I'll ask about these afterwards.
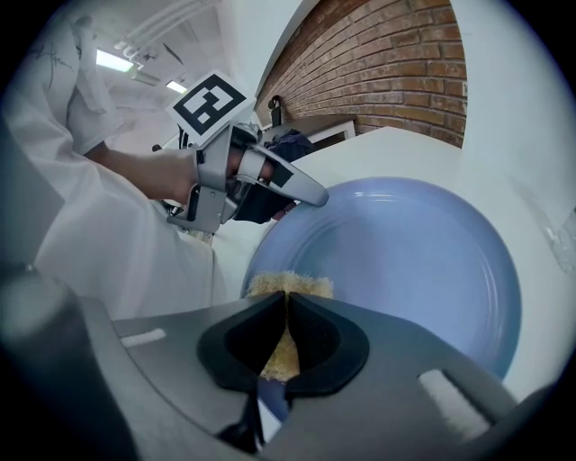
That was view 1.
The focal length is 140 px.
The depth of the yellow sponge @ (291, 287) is five inches.
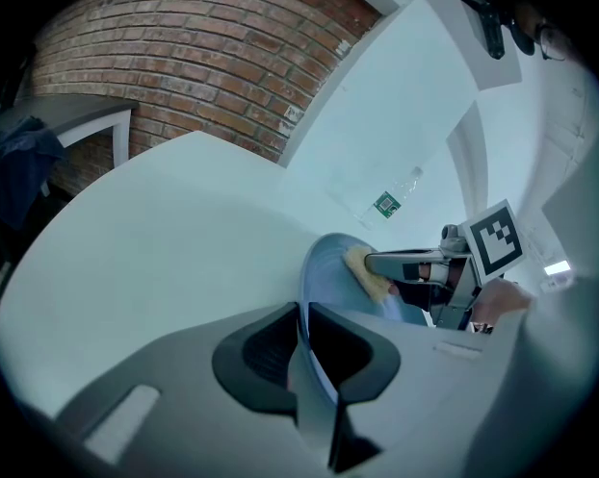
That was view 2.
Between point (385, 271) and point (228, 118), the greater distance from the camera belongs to point (228, 118).
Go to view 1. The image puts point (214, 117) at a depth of four inches.
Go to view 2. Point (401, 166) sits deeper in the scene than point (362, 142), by two inches.
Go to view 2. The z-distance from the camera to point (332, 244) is eight inches.
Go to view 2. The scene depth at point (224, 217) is six inches.
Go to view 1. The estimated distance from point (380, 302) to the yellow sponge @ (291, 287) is three inches.
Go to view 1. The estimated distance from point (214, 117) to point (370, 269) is eight inches.
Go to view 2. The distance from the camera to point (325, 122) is twelve inches.
